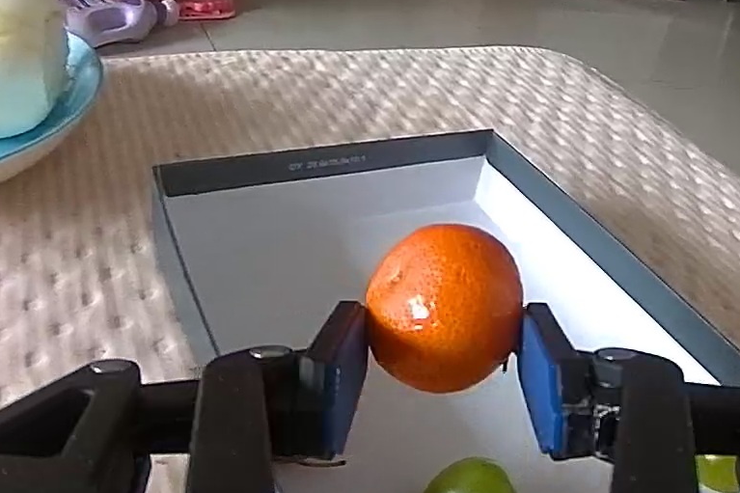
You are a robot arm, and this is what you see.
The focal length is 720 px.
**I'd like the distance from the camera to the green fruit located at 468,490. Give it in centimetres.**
19

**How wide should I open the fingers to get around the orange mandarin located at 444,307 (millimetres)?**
32

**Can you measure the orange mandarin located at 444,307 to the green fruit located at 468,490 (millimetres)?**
89

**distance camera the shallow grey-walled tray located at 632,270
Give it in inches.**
11

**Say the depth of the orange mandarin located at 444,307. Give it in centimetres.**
14

